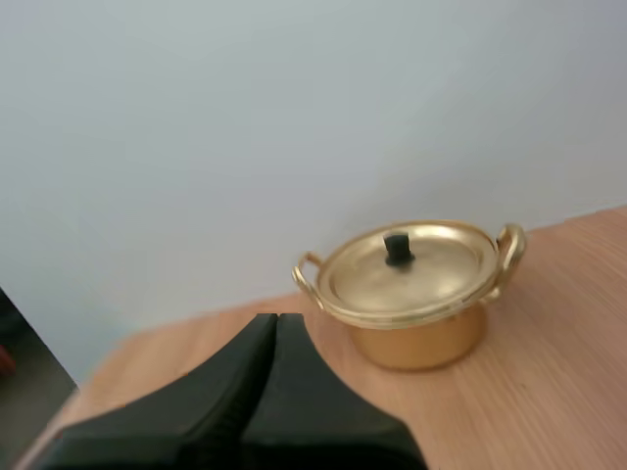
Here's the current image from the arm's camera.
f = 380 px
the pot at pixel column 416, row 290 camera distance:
309 mm.
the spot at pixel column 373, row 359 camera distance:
345 mm.
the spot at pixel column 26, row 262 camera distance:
508 mm.
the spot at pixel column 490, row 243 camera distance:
335 mm.
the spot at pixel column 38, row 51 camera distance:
409 mm.
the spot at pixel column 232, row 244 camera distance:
500 mm.
